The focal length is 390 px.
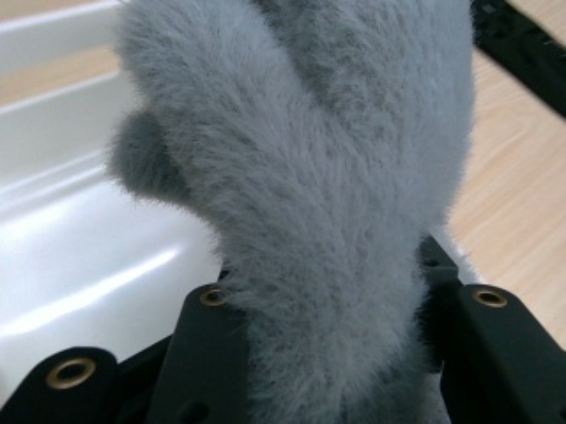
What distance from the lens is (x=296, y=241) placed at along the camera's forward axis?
0.070 metres

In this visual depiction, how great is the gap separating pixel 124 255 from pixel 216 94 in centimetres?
19.1

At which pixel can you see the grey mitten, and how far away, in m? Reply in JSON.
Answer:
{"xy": [319, 193], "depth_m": 0.071}

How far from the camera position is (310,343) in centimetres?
6.9

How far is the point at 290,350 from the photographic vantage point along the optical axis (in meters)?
0.069

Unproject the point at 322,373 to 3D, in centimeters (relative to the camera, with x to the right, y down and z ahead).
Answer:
(0.7, 2.9, 6.9)

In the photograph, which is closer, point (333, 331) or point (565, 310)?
point (333, 331)

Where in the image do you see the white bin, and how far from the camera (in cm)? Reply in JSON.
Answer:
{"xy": [36, 265], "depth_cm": 22.7}

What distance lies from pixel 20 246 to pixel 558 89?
1.528ft

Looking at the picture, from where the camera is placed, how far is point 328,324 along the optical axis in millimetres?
70

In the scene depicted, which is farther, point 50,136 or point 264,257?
point 50,136

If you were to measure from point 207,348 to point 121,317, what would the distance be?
18.3 centimetres

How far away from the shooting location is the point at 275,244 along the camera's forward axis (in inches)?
2.76

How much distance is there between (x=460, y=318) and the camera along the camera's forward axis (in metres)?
0.069

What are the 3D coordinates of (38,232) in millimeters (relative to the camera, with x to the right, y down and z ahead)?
(-148, 12, 235)

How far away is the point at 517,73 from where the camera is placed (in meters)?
0.372

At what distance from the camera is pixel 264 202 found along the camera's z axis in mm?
70

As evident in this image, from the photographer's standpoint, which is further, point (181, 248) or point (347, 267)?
point (181, 248)

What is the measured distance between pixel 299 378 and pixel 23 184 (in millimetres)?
247
